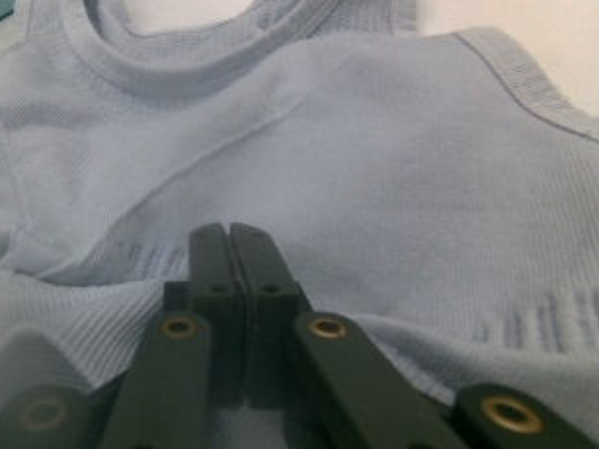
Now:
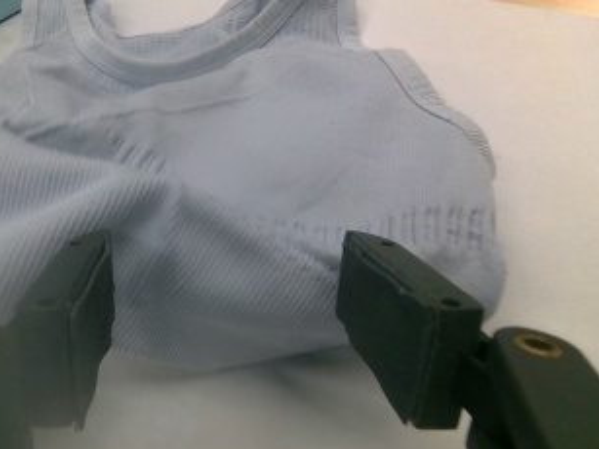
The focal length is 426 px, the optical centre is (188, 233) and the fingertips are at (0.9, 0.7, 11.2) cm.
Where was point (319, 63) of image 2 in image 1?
[377, 58]
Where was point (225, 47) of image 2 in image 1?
[255, 48]
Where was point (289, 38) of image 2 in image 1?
[332, 33]
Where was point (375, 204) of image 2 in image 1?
[491, 290]
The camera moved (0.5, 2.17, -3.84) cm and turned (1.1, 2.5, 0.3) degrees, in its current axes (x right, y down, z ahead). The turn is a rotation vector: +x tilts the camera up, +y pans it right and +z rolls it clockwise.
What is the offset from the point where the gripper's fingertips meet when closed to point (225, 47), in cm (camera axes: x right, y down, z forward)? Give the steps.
Same point in image 1: (255, 48)
Lens distortion: small
Corrected for the turn = (255, 48) rotated by (-1.1, -2.5, -0.3) degrees = (235, 58)
Shift in y = 58 − 47 = 11 px
Pixels from centre = 58 − 233 = -175 px
Depth = (focal length × move down − pixels from centre × move ahead) / shift = (426 × 2.17 − (-175) × (-3.84)) / 11 = (924.42 − 672) / 11 = 252.42 / 11 = 22.9 cm
Right of the camera = (x − centre x) × depth / focal length = (225 − 188) × 22.9 / 426 = 2.0 cm
Down from the camera = (y − centre y) × depth / focal length = (47 − 233) × 22.9 / 426 = -10.0 cm
From the fingertips = (right, down, depth) − fingertips = (2.0, -10.0, 22.9) − (0.9, 0.7, 11.2) = (1.1, -10.7, 11.7) cm
Between the fingers? no
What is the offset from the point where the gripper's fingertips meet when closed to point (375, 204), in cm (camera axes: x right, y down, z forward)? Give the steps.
Same point in image 1: (491, 290)
Lens distortion: small
Corrected for the turn = (491, 290) rotated by (-1.1, -2.5, -0.3) degrees = (465, 295)
Shift in y = 295 − 204 = 91 px
Pixels from centre = 295 − 233 = 62 px
Depth = (focal length × move down − pixels from centre × move ahead) / shift = (426 × 2.17 − 62 × (-3.84)) / 91 = (924.42 − (-238.08)) / 91 = 1162.5 / 91 = 12.8 cm
Right of the camera = (x − centre x) × depth / focal length = (375 − 188) × 12.8 / 426 = 5.6 cm
Down from the camera = (y − centre y) × depth / focal length = (204 − 233) × 12.8 / 426 = -0.9 cm
From the fingertips = (right, down, depth) − fingertips = (5.6, -0.9, 12.8) − (0.9, 0.7, 11.2) = (4.7, -1.6, 1.6) cm
Between the fingers? no
